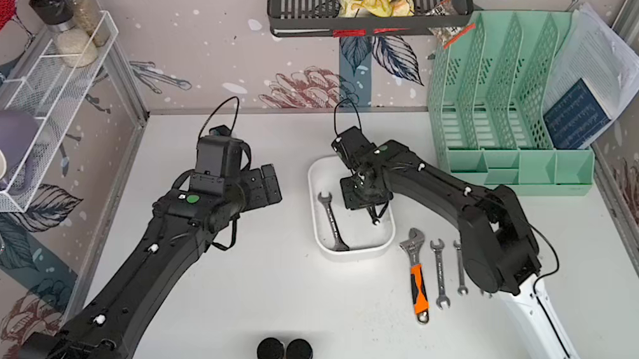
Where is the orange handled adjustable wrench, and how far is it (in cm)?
(417, 277), 92.3 cm
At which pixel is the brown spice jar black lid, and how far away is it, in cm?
(271, 351), 75.0 cm
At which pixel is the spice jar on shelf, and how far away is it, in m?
(74, 49), 0.846 m
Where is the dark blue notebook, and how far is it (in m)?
(577, 115), 1.042 m
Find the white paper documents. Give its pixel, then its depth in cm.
(591, 49), 100.5 cm
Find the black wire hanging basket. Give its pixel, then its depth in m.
(302, 1), 0.964 m
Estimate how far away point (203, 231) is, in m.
0.574
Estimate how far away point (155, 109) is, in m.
1.262
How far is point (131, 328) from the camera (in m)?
0.455
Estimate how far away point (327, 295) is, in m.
0.925
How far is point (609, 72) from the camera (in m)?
0.958
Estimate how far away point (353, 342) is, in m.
0.862
